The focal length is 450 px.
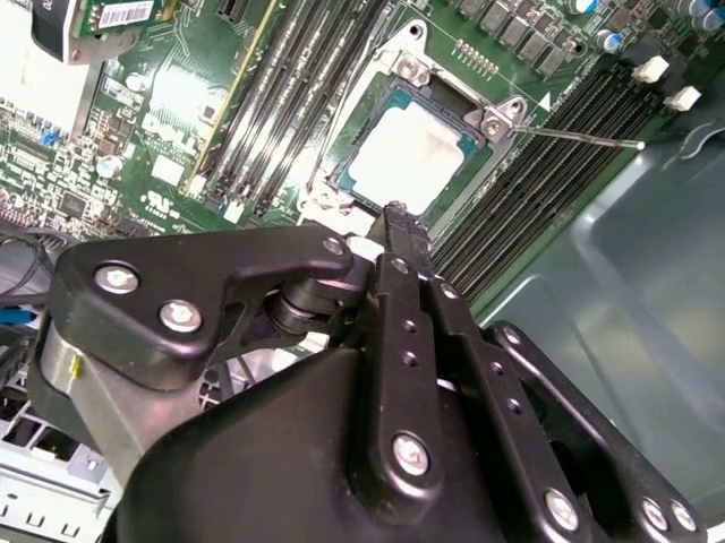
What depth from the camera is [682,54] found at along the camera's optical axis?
18.7cm

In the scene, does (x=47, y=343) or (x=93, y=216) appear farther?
(x=93, y=216)

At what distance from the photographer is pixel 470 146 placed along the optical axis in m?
0.205

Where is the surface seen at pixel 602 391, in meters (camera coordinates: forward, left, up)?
(0.171, -0.093, -0.047)

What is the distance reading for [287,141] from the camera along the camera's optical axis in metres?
0.209

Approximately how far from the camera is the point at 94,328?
6.5 centimetres

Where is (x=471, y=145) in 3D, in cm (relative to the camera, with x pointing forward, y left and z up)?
(20.4, -5.1, 5.7)

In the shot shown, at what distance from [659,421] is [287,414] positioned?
0.138 m

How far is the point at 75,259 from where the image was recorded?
0.069 m

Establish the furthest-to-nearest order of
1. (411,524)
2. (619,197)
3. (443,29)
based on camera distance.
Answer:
(619,197)
(443,29)
(411,524)

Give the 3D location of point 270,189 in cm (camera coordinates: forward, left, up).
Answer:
(22.2, 4.5, 3.9)

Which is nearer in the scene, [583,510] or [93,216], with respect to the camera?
[583,510]

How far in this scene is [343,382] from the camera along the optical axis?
0.262 ft

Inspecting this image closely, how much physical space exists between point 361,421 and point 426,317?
38 millimetres

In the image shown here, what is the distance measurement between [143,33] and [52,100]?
0.168ft

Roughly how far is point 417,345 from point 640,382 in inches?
4.60

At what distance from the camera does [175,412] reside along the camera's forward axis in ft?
0.220

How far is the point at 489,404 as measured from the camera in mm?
82

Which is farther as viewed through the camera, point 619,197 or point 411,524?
point 619,197

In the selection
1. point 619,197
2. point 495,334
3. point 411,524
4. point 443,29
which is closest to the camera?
point 411,524

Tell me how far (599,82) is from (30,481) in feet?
1.086

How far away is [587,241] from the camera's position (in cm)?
22.0

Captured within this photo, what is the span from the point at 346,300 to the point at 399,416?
0.158 feet
